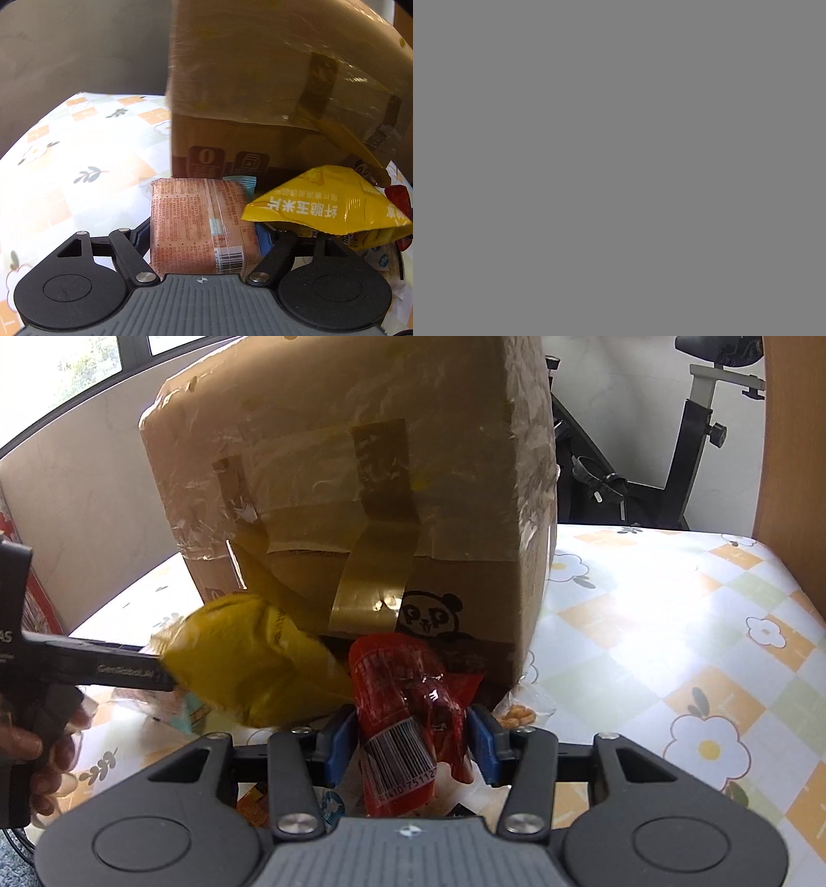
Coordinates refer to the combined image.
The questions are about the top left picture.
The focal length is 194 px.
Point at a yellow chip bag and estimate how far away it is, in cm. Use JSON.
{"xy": [327, 201], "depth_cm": 10.6}
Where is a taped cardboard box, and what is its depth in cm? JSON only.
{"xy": [257, 90], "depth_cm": 13.8}
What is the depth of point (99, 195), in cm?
19.2
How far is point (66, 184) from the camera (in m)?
0.195
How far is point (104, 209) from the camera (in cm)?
18.0
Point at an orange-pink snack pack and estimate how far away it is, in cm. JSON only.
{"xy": [196, 227], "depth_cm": 11.6}
